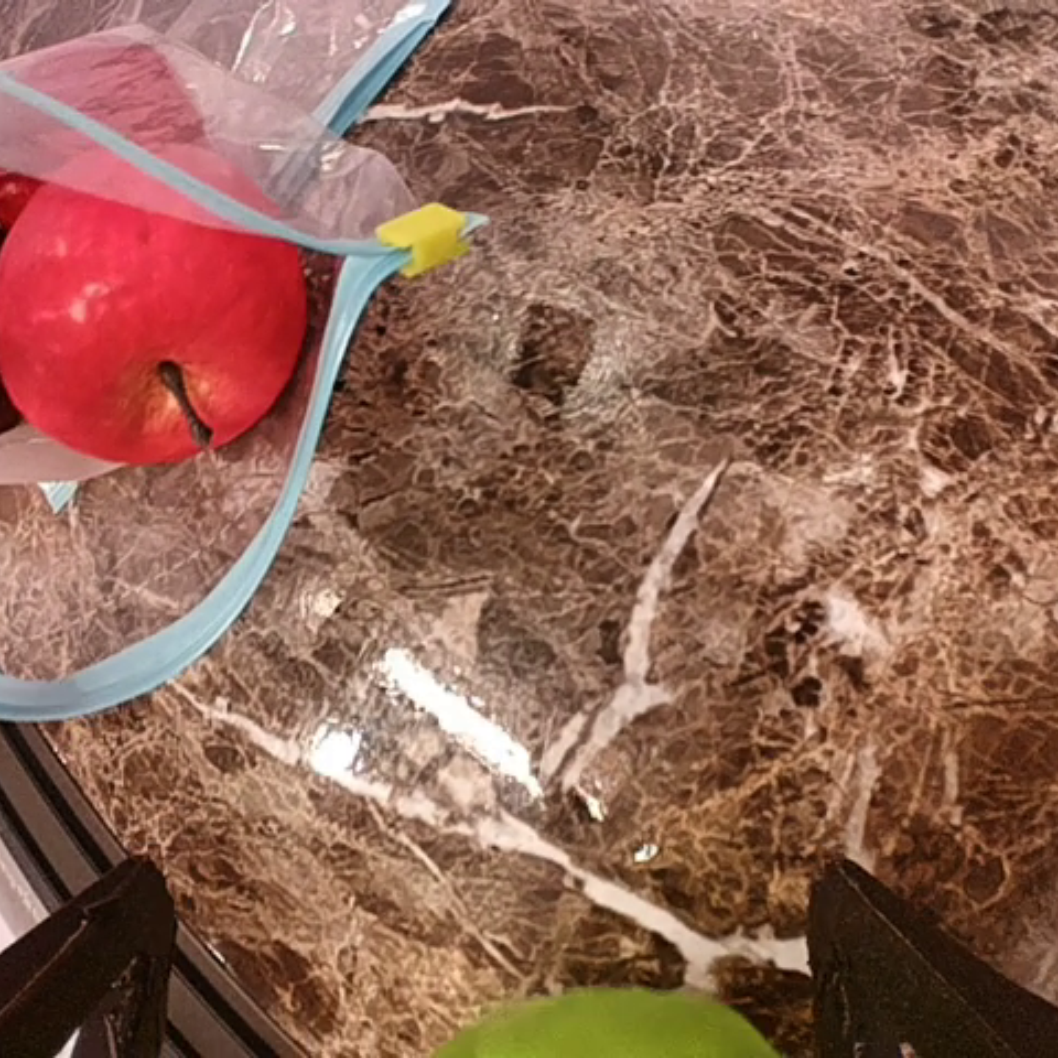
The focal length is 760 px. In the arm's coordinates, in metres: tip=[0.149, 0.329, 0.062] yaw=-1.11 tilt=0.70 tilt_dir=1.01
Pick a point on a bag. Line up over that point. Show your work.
Bag: pixel (124, 583)
Going straight down, the gripper lands at: (601, 822)
Error right in the image ≈ -0.145 m
Error up in the image ≈ 0.052 m
Image right, in the arm's axes = (cos(yaw), sin(yaw)) = (cos(-1.11), sin(-1.11)) = (0.445, -0.896)
Image up, in the arm's axes = (-sin(yaw), cos(yaw)) = (0.896, 0.445)
Move = error right × image right + error up × image up = -0.145 × (0.445, -0.896) + 0.052 × (0.896, 0.445) = (-0.018, 0.153) m
New position = tip + move = (0.149, 0.329) + (-0.018, 0.153) = (0.131, 0.482) m
Distance to move = √((-0.018)² + 0.153²) = 0.154 m
Lined up already (within 0.02 m)? 0.154 ≥ 0.02, so no
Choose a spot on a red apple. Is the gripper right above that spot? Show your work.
Red apple: pixel (144, 329)
Going straight down, the gripper lands at: (601, 822)
Error right in the image ≈ -0.073 m
Error up in the image ≈ 0.096 m
Image right, in the arm's axes = (cos(yaw), sin(yaw)) = (cos(-1.11), sin(-1.11)) = (0.445, -0.896)
Image up, in the arm's axes = (-sin(yaw), cos(yaw)) = (0.896, 0.445)
Move = error right × image right + error up × image up = -0.073 × (0.445, -0.896) + 0.096 × (0.896, 0.445) = (0.054, 0.108) m
New position = tip + move = (0.149, 0.329) + (0.054, 0.108) = (0.203, 0.437) m
Distance to move = √(0.054² + 0.108²) = 0.121 m
Lined up (within 0.02 m)? 0.121 ≥ 0.02, so no
